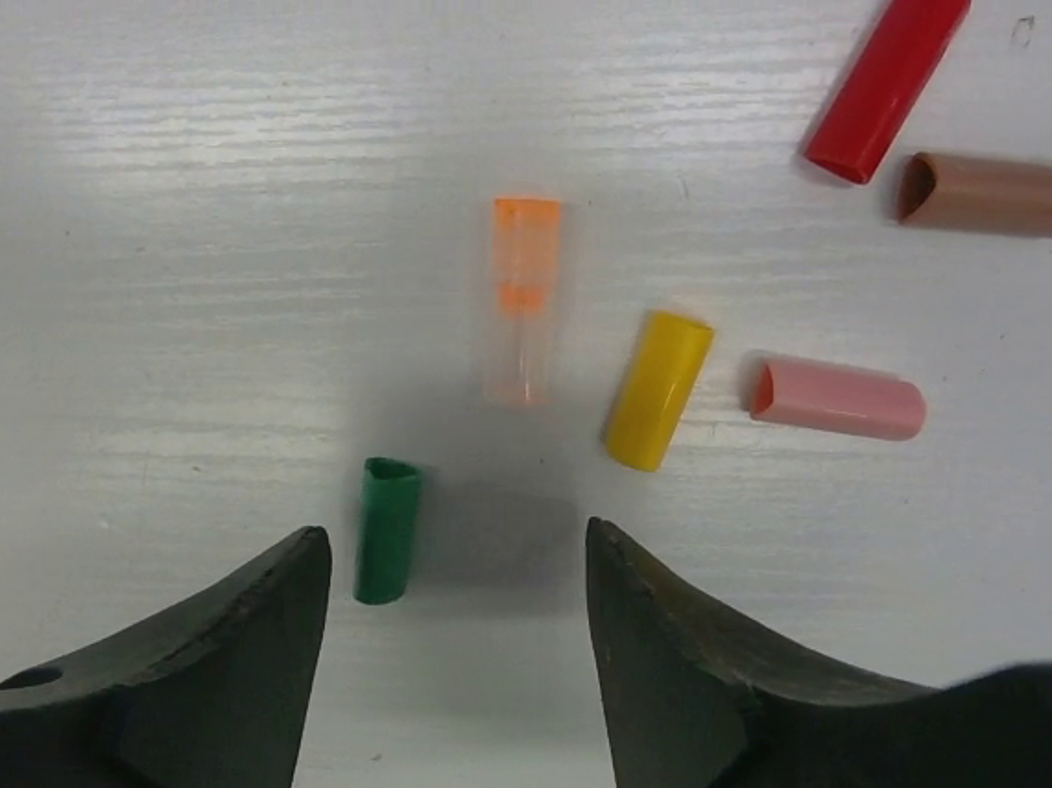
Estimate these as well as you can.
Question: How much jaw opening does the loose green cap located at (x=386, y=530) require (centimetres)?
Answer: It's about 1.2 centimetres across.

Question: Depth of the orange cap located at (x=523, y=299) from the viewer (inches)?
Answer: Its depth is about 5.7 inches.

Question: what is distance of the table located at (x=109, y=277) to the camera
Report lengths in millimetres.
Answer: Looks like 145 millimetres.

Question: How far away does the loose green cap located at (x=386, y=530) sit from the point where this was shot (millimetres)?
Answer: 155 millimetres from the camera.

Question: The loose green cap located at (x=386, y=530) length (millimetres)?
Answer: Roughly 32 millimetres at its longest.

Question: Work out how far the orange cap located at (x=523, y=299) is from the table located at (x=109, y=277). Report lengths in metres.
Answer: Somewhere around 0.083 metres.

